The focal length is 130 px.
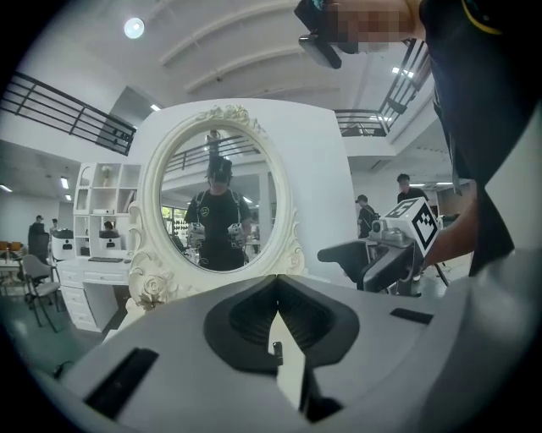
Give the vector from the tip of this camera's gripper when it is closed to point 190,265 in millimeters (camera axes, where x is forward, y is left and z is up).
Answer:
(239, 273, -107)

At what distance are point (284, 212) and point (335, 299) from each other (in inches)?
19.08

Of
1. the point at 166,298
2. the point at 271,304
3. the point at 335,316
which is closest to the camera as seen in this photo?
the point at 335,316

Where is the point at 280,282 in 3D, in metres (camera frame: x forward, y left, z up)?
(0.098, -0.005, -0.056)

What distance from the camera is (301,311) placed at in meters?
0.07

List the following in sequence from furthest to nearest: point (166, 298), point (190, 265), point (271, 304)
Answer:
point (190, 265) → point (166, 298) → point (271, 304)

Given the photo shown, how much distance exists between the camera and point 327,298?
0.214ft

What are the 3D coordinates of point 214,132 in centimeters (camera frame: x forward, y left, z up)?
(41.9, 23.2, 32.6)

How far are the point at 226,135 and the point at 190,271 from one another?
520mm

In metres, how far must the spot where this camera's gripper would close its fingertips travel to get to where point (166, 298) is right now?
0.36

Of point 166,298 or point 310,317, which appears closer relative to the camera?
point 310,317

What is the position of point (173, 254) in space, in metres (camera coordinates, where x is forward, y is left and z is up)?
(0.317, 0.305, -0.116)

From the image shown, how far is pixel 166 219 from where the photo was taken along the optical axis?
1.051 ft

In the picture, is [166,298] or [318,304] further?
[166,298]

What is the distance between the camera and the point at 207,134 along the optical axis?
0.41m

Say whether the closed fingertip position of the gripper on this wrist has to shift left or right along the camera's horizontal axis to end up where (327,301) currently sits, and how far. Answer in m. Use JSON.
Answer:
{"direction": "right", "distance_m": 0.022}

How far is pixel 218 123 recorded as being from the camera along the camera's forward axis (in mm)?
407

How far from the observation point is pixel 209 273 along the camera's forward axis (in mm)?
380

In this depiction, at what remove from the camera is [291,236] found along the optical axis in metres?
0.54

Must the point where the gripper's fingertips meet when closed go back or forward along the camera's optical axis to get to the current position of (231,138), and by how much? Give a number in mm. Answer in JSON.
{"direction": "forward", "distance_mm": 356}

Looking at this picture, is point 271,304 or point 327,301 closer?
point 327,301

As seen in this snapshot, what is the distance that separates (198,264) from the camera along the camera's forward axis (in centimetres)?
37.3

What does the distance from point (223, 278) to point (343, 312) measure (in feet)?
1.45

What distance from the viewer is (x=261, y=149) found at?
0.53 metres

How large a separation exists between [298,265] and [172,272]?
1.547 feet

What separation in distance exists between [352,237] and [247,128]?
2.768ft

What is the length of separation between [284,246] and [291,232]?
0.227 feet
